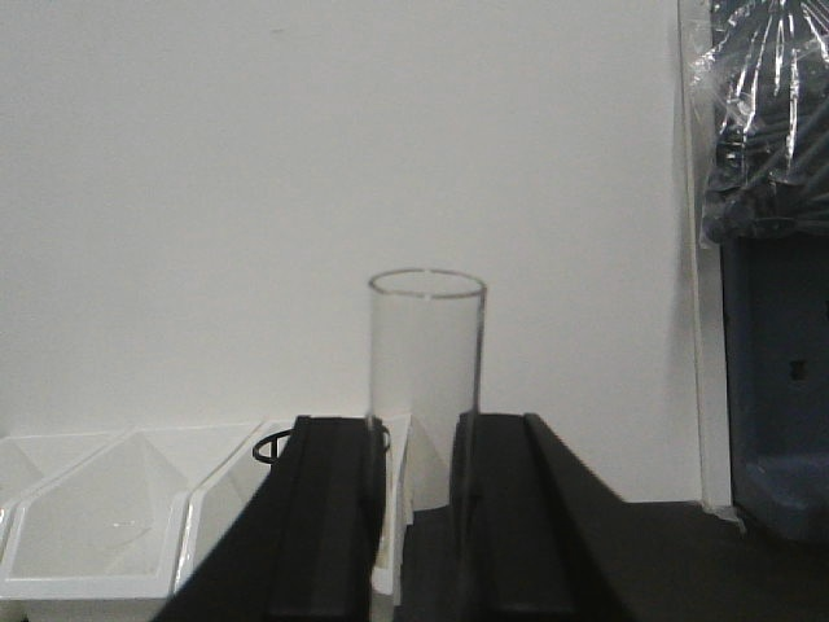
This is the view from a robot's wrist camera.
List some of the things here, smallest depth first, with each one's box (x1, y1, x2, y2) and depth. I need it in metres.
1. white plastic bin: [175, 420, 294, 590]; 0.564 m
2. dark blue plastic container: [723, 235, 829, 543]; 0.615 m
3. white plastic bin: [0, 424, 254, 622]; 0.639 m
4. white plastic bin: [0, 433, 114, 622]; 0.747 m

